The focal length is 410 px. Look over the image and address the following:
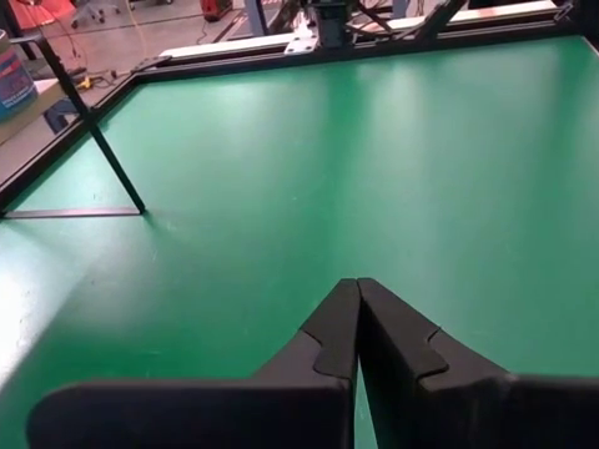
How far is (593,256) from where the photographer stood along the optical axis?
10.95 inches

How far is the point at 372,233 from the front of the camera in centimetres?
34.4

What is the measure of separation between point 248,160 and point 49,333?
0.849 feet

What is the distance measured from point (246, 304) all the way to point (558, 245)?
242 mm

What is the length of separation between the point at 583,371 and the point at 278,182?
307 mm

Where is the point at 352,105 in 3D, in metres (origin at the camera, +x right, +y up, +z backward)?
(0.071, 0.157, -0.529)

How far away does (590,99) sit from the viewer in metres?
0.431

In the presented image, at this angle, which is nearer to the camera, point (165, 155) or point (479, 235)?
point (479, 235)

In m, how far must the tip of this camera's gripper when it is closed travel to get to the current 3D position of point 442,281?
0.204

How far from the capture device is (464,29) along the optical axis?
629 mm

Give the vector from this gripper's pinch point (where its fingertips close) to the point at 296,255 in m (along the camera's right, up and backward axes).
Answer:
(-0.019, -0.006, -0.235)

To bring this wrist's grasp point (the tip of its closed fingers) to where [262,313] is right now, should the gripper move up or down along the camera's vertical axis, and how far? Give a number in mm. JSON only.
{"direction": "down", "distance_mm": 47}

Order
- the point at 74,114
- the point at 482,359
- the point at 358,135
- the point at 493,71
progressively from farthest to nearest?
the point at 74,114 → the point at 493,71 → the point at 358,135 → the point at 482,359

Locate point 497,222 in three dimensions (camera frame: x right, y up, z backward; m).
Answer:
(0.163, 0.002, -0.322)

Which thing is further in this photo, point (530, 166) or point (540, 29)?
point (540, 29)

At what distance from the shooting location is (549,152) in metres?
0.376

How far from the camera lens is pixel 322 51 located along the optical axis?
653 millimetres

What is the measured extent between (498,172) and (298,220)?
0.193 metres

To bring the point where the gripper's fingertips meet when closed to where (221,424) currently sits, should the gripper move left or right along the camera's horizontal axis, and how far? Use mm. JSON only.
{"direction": "left", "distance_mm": 24}

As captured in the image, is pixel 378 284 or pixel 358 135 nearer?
pixel 378 284

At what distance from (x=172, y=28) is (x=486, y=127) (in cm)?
471.2

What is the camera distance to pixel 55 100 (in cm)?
34.0

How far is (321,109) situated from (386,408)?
503 millimetres

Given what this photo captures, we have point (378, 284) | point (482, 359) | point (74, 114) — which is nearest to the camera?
point (482, 359)

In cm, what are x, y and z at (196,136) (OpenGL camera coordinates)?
(-13.7, 11.8, -55.1)

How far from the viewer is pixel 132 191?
1.382 ft

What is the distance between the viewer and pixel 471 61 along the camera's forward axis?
22.14 inches
